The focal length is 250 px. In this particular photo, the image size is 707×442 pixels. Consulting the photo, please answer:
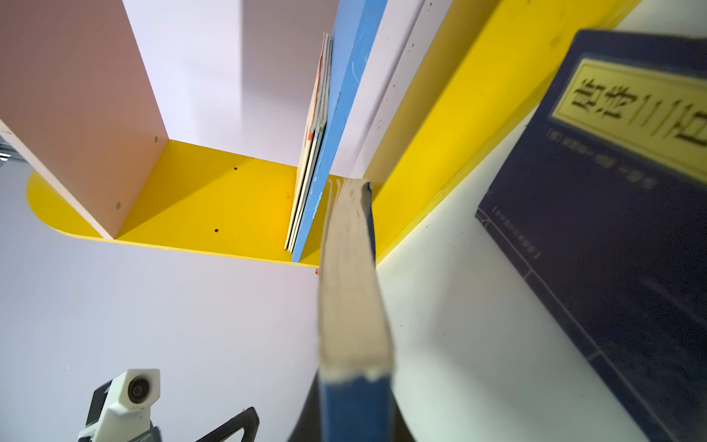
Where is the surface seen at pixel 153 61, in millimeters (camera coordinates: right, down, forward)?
(-409, -305, 525)

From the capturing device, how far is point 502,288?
0.188m

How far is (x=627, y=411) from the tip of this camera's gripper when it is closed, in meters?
0.134

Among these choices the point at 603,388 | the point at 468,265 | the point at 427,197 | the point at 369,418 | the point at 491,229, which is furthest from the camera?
the point at 427,197

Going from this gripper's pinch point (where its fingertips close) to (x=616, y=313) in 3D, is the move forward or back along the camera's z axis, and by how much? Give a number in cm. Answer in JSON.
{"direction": "forward", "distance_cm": 2.4}

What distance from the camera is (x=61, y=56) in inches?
9.26

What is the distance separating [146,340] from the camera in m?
0.580

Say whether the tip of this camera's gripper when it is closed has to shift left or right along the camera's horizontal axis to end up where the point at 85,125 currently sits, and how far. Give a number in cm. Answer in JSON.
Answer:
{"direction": "left", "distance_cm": 29.2}

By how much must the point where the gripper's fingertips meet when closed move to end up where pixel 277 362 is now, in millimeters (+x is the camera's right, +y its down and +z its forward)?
(-174, 298, 532)

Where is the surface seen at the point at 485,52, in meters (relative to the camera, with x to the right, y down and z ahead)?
(0.130, -0.142, 0.230)

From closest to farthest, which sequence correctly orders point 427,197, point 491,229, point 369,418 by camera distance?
point 369,418 → point 491,229 → point 427,197

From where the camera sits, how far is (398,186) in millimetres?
369

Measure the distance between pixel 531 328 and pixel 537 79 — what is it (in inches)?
6.37

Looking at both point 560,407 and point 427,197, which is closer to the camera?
point 560,407

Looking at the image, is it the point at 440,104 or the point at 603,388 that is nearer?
the point at 603,388

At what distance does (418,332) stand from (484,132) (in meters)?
0.207

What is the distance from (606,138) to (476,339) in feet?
0.509

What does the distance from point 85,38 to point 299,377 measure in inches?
26.77

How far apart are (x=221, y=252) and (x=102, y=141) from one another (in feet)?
0.635

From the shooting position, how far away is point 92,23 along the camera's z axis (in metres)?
0.262

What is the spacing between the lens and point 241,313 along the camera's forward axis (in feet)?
2.167

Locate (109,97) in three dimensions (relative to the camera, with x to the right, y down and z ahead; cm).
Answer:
(-29.1, -13.5, 30.3)

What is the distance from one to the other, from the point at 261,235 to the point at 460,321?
0.326 m

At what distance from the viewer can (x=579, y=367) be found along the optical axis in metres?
0.135

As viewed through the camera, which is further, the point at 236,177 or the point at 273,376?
the point at 273,376

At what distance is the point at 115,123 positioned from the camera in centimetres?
32.1

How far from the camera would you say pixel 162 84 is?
56.2cm
